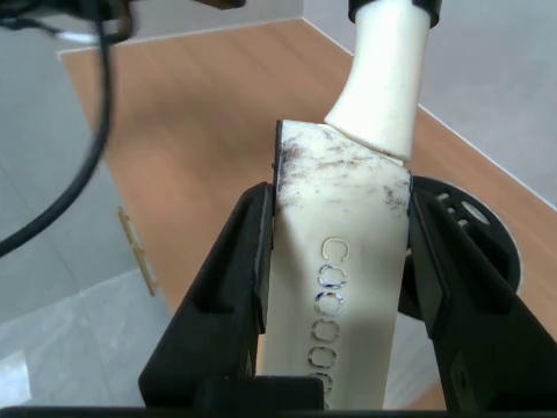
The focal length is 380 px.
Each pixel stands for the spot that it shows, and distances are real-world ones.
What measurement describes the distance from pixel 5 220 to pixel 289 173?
1.113 meters

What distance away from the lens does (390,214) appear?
0.119 meters

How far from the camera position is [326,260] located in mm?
118

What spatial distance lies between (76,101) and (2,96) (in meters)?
0.124

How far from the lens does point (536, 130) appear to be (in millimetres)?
527

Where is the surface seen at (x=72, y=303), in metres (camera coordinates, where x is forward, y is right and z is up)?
(1.328, -0.681, -0.316)

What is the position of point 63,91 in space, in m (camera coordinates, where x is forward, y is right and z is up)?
(0.847, -0.453, 0.249)

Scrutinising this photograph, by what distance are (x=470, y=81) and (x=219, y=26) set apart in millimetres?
574

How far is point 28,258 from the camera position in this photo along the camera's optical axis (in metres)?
1.118

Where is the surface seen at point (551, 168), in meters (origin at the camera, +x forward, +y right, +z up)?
(0.521, 0.398, 0.058)

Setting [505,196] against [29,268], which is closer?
[505,196]

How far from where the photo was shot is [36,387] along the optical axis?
116.7 cm

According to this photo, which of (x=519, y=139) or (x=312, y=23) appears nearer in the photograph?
(x=519, y=139)

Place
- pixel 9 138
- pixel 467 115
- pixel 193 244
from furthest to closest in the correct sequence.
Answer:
pixel 9 138 → pixel 467 115 → pixel 193 244

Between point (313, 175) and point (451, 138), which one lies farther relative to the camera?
point (451, 138)

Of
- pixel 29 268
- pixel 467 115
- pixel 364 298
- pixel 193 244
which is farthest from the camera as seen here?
pixel 29 268

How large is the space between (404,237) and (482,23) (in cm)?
59.2

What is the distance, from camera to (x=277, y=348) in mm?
124

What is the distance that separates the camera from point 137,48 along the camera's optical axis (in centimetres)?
85.7

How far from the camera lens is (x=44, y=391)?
115.4 cm

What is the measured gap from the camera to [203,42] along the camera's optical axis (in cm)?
85.6

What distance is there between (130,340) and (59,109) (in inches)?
28.39

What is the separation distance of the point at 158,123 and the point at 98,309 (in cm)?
87.1
